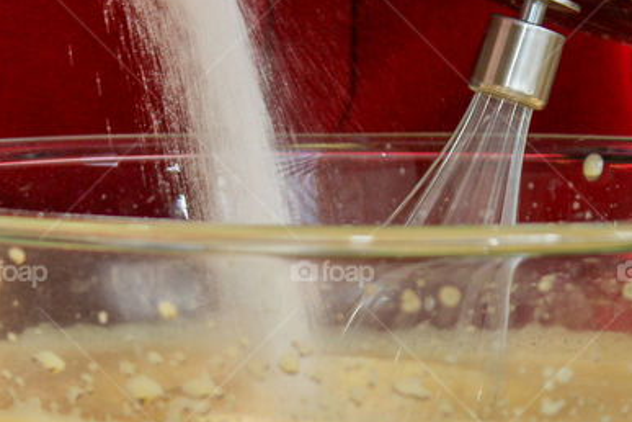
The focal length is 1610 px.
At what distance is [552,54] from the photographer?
1.93 feet

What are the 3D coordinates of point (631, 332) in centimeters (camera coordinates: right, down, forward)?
(9, 4, 47)

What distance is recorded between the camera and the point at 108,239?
0.42 meters

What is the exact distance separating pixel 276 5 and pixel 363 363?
0.46 meters

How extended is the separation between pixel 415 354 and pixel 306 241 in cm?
7

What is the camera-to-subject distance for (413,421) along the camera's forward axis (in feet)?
1.50

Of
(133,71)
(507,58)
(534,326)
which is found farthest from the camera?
(133,71)

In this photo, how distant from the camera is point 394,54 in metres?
0.90

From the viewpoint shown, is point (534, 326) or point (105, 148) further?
point (105, 148)

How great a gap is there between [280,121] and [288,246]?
438 millimetres

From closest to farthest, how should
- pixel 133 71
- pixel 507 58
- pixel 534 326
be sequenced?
pixel 534 326
pixel 507 58
pixel 133 71

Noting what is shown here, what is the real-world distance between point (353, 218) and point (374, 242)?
0.26 meters

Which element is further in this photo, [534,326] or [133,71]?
[133,71]

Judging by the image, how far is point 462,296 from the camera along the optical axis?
448mm

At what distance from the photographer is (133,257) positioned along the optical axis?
1.47ft

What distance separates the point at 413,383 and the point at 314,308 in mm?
36

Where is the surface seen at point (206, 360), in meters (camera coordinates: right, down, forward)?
(-0.03, 0.04, 0.47)

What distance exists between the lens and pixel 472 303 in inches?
17.8

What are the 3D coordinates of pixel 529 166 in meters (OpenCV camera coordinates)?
(0.09, -0.02, 0.65)

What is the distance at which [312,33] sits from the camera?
0.90 m

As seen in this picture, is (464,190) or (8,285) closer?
(8,285)

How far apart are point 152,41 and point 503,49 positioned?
20cm

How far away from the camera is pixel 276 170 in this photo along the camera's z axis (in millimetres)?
651
